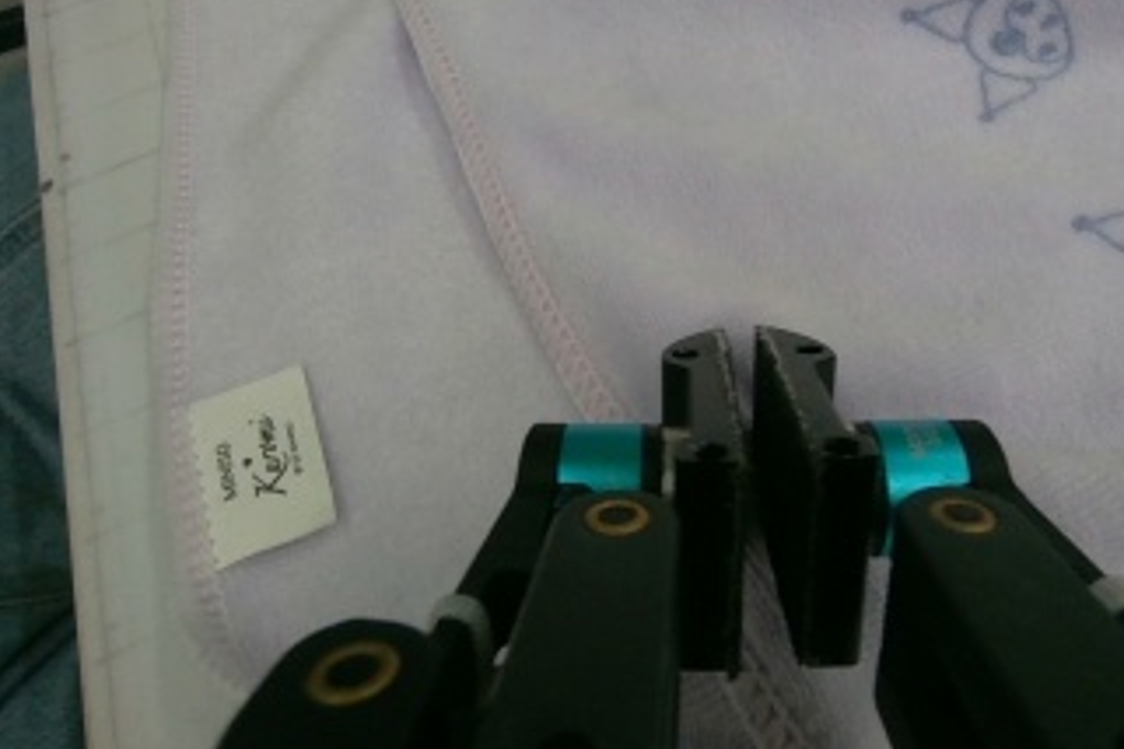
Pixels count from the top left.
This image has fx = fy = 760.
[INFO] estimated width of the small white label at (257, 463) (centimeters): 2
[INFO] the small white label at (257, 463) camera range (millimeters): 120
